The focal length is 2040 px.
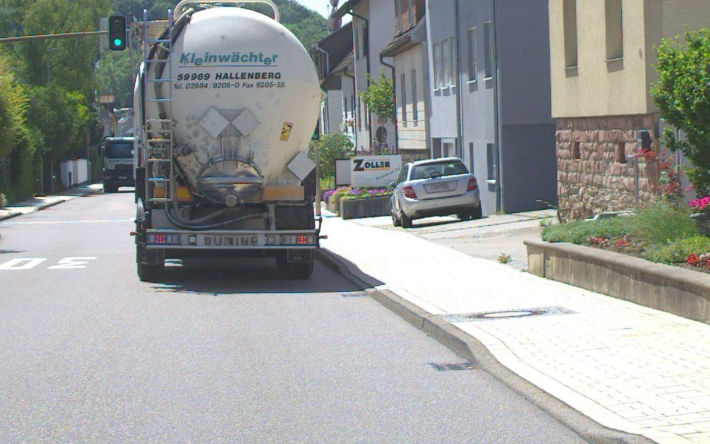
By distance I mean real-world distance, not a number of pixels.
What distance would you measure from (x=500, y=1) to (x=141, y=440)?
119 feet

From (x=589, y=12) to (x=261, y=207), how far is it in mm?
10921

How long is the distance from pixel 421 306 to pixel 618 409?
908cm

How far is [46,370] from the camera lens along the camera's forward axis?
15575 millimetres

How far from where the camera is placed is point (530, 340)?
1628 cm

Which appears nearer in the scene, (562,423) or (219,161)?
(562,423)

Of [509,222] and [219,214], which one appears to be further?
[509,222]

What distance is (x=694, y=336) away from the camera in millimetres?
15694

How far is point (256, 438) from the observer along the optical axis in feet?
37.5

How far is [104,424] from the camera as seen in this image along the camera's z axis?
12160 millimetres

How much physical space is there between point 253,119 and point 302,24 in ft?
5.20

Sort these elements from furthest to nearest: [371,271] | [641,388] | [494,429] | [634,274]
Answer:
1. [371,271]
2. [634,274]
3. [641,388]
4. [494,429]

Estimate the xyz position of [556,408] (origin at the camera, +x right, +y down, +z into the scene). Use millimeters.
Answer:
(1247, 1149, 12611)

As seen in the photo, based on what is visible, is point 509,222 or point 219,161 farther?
point 509,222

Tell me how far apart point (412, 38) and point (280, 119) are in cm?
4022

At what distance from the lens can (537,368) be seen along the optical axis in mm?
14839

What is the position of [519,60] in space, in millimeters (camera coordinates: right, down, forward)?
(3589, -3492, 44250)

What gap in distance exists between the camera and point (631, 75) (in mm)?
31665

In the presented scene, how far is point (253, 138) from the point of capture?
1046 inches

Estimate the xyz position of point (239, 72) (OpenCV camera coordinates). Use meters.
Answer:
(-1.51, -1.93, 26.54)

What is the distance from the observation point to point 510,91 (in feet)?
145

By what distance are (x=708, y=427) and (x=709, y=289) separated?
6.01m

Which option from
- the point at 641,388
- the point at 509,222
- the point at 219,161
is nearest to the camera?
the point at 641,388
